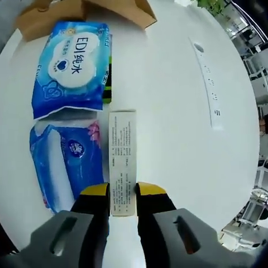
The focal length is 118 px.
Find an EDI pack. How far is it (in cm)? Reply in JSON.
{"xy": [75, 67], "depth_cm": 13.4}
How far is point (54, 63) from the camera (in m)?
0.13
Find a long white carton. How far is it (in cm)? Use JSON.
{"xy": [123, 144], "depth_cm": 11.2}
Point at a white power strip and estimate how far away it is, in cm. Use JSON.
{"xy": [207, 84], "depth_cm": 22.3}
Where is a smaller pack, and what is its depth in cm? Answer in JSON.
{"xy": [67, 167], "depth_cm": 10.6}
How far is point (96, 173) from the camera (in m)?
0.12
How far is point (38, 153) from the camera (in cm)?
10.1
